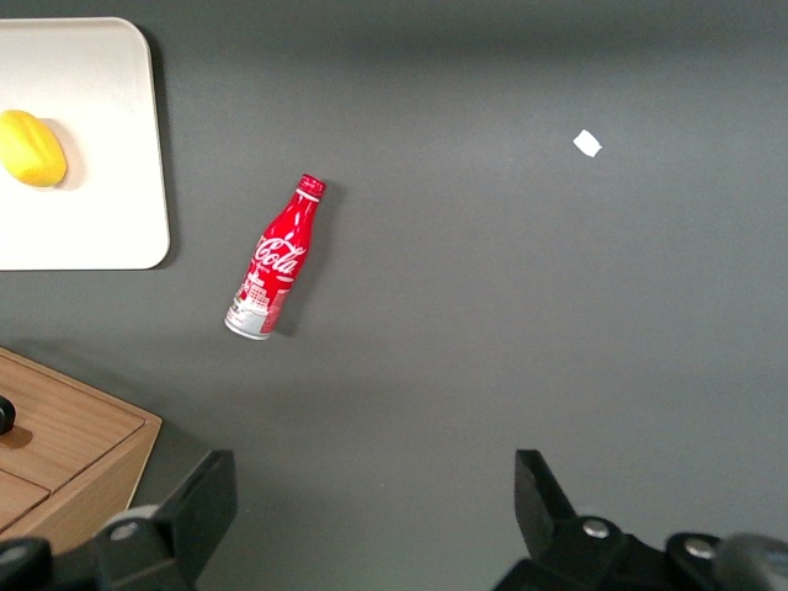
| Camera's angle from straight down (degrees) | 10 |
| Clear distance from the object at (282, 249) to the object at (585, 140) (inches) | 11 |
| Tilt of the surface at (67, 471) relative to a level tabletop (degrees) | 90 |
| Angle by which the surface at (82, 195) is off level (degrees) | 0 |
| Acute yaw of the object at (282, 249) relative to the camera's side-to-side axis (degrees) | 63 |
